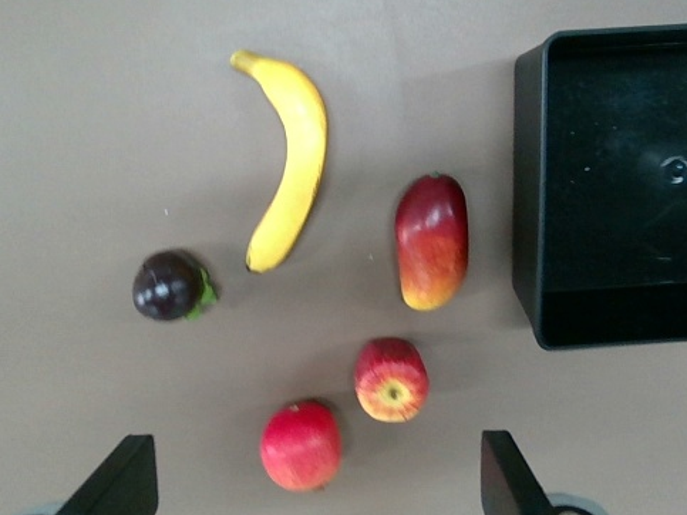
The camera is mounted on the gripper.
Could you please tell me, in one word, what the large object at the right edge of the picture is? Bin
Does the spot at (x=51, y=478) lie beyond 970 mm of the camera? Answer yes or no. No
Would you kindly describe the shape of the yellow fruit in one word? Curved
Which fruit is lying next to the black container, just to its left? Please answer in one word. Mango
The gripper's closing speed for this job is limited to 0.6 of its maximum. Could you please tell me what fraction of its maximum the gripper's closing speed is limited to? 0.6 of its maximum
